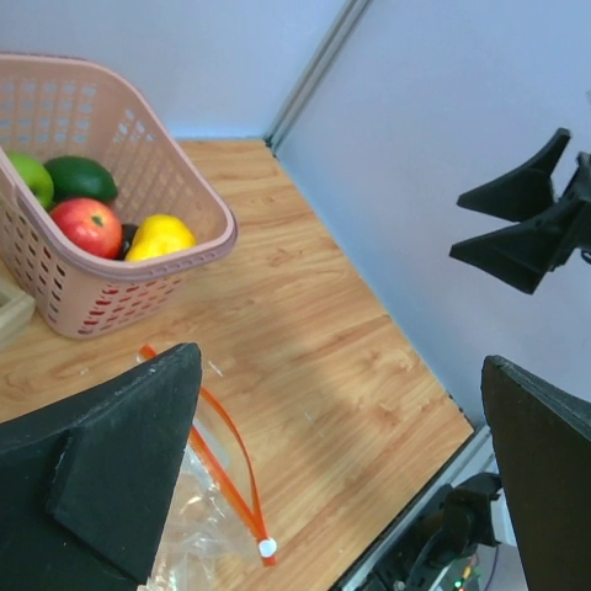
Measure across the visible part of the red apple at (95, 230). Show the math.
Actual size ≈ 7.3 cm
Edge pixels: (66, 201), (117, 252)
Size in the image = √((117 − 66)² + (252 − 201)²) = 72 px
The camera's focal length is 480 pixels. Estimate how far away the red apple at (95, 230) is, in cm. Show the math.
Distance = focal length × actual size / size in the image = 480 × 7.3 / 72 = 48.7 cm
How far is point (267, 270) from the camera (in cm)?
79.2
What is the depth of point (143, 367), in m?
0.121
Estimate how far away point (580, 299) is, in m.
0.760
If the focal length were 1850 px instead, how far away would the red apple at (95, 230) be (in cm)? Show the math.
Distance = focal length × actual size / size in the image = 1850 × 7.3 / 72 = 187.6 cm
